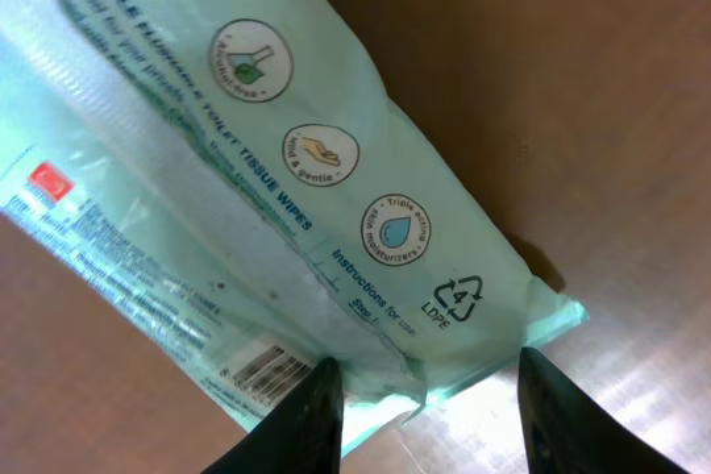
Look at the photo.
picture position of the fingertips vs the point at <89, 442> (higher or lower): higher
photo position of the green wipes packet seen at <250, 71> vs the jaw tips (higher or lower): higher
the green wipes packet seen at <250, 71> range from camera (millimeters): 76
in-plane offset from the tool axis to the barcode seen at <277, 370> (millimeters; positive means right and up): (-30, +7)
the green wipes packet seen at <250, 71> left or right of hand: left
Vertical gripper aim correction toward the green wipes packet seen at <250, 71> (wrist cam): up
